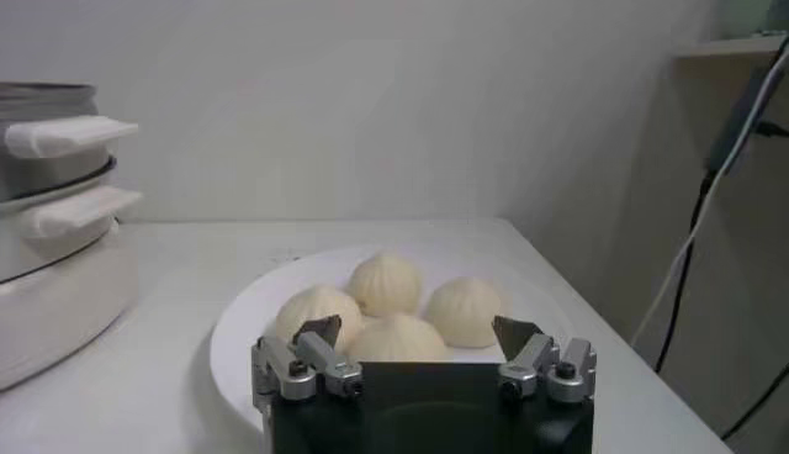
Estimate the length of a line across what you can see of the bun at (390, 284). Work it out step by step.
True span ≈ 7.7 cm
Opposite edges: (348, 284), (422, 284)
Span in pixels = 422 - 348 = 74 px
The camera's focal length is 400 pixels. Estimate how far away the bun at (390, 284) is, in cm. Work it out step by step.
Depth = focal length * true span / span in pixels = 400 * 7.7 / 74 = 41.6 cm
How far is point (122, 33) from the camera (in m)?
0.56
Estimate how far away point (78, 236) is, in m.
0.34
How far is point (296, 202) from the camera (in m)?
0.68
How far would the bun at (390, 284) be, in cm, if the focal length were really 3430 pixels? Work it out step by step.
Depth = focal length * true span / span in pixels = 3430 * 7.7 / 74 = 356.9 cm
